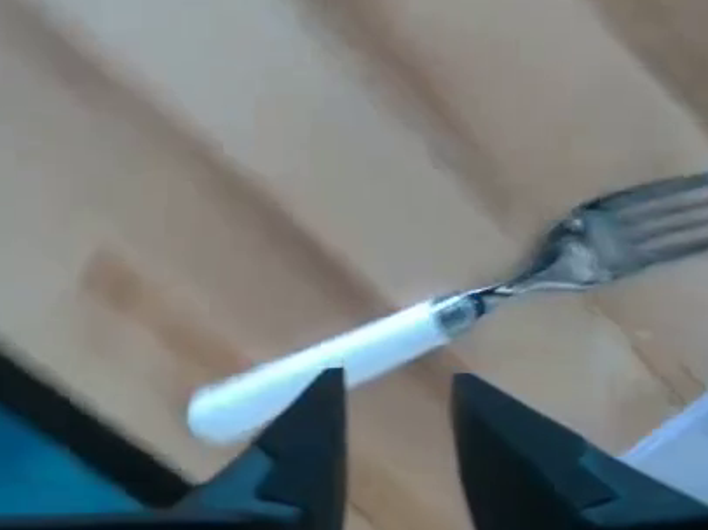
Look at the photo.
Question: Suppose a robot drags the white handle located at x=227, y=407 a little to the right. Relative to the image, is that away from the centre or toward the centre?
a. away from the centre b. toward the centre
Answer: b.

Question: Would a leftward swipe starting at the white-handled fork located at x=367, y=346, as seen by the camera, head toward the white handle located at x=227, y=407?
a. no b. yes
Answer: b.

